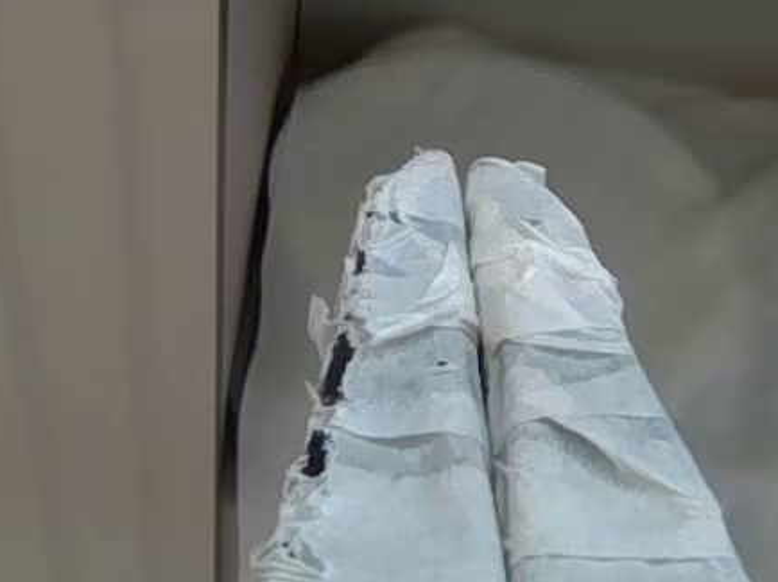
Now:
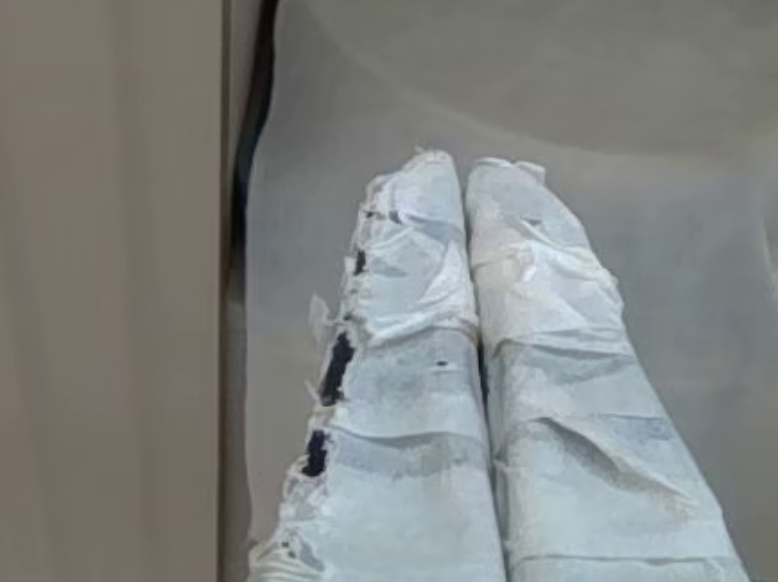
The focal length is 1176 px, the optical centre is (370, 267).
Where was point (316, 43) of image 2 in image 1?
[299, 283]
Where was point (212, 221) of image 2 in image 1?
[213, 460]
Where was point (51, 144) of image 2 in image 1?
[83, 406]
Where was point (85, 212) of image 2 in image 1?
[109, 452]
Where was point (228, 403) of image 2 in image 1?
out of view
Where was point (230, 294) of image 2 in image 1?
[227, 502]
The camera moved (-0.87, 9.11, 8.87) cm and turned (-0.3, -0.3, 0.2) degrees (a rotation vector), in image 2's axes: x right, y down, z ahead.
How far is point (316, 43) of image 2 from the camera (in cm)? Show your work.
Same point in image 1: (299, 283)
Lens distortion: small
Corrected for the turn = (299, 283) rotated by (0.3, 0.3, -0.2) degrees = (305, 277)
Disparity in y = 277 − 43 = 234 px
Pixels from centre = 277 − 267 = 10 px
Depth = (focal length × move down − pixels from centre × move ahead) ÷ disparity = (1176 × 9.11 − 10 × 8.87) ÷ 234 = (10713.36 − 88.7) ÷ 234 = 10624.66 ÷ 234 = 45.4 cm
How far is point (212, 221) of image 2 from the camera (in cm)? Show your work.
Same point in image 1: (213, 460)
Lens distortion: small
Corrected for the turn = (213, 460) rotated by (0.3, 0.3, -0.2) degrees = (220, 454)
Disparity in y = 454 − 221 = 233 px
Pixels from centre = 454 − 267 = 187 px
Depth = (focal length × move down − pixels from centre × move ahead) ÷ disparity = (1176 × 9.11 − 187 × 8.87) ÷ 233 = (10713.36 − 1658.69) ÷ 233 = 9054.67 ÷ 233 = 38.9 cm
